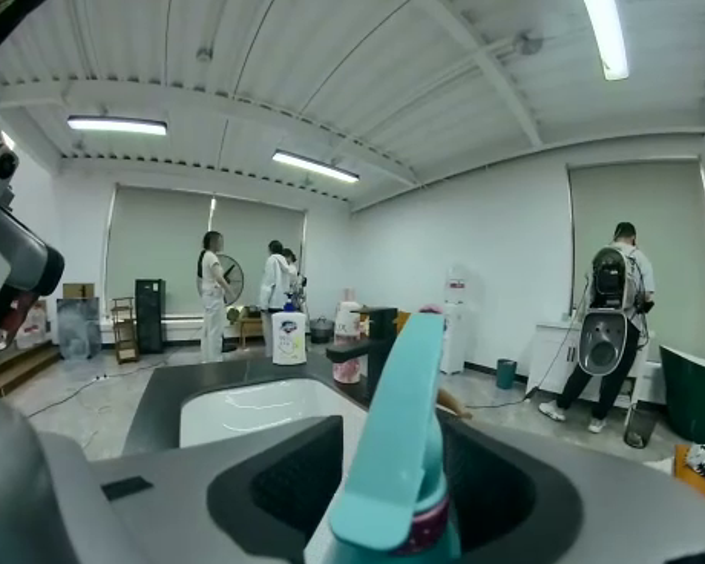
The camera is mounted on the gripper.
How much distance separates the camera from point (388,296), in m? 3.96
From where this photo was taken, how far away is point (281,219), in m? 4.37
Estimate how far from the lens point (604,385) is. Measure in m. 0.98
